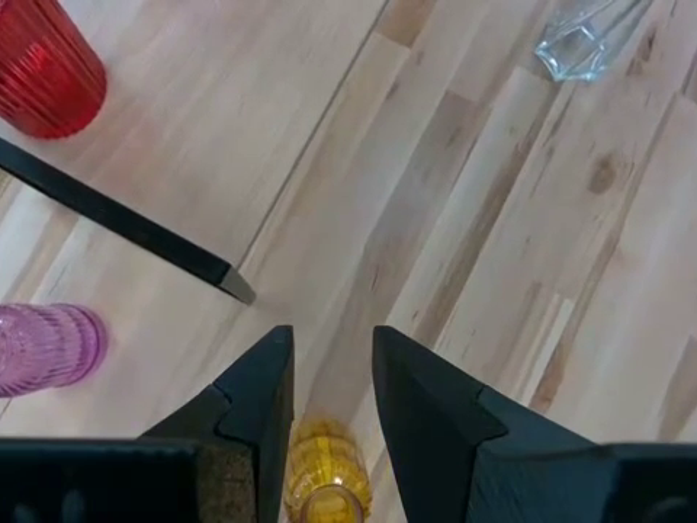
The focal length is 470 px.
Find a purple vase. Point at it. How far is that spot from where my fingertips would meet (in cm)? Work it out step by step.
Where the fingertips would meet: pixel (339, 348), depth ≈ 11.0 cm
Purple vase: pixel (21, 349), depth ≈ 28.7 cm
Forward = object depth - fingertip depth = 28.7 - 11.0 = 17.7 cm
Right of the fingertips ≈ -17.9 cm
Down from the fingertips ≈ 3.2 cm
Straight-line distance = sqrt(forward^2 + right^2 + down^2) = sqrt(17.7^2 + (-17.9)^2 + 3.2^2) = 25.4 cm
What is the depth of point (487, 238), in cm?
39.3
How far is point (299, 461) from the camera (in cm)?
30.2
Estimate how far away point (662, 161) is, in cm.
40.1
